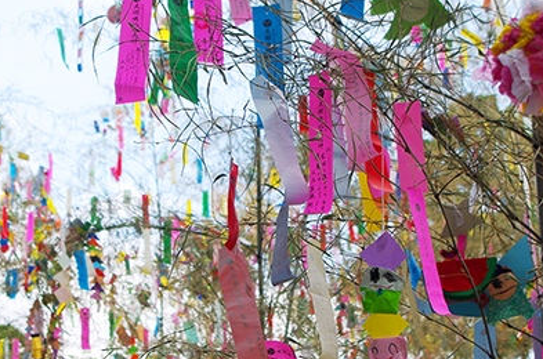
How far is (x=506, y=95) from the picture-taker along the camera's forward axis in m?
1.73

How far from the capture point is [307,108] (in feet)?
5.97

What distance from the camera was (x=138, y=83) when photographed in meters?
1.92

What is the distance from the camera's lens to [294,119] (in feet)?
6.56

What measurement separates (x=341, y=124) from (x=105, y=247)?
4.15 metres

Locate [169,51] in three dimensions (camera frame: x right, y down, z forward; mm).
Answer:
(-176, -220, 1877)

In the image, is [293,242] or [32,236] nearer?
[293,242]

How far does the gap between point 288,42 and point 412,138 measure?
236 mm

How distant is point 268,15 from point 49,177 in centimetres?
474

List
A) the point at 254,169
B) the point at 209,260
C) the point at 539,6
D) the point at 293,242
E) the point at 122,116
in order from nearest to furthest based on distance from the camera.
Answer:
the point at 539,6
the point at 293,242
the point at 254,169
the point at 209,260
the point at 122,116

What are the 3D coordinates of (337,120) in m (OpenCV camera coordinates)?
(0.11, -0.10, 1.80)

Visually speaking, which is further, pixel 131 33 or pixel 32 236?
pixel 32 236

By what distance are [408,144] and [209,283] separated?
2.75 meters

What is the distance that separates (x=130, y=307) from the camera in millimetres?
5824

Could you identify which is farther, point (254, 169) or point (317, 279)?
point (254, 169)

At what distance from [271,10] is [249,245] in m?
1.83

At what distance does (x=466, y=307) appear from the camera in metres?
1.70

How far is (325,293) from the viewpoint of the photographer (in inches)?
77.5

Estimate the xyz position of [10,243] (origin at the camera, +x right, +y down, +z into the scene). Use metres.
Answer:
(-1.53, 0.38, 6.33)

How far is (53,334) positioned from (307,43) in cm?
391

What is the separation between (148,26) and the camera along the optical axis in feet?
6.45

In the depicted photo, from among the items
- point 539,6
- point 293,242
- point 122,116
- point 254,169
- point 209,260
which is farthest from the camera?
point 122,116

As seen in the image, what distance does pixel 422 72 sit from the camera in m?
1.69
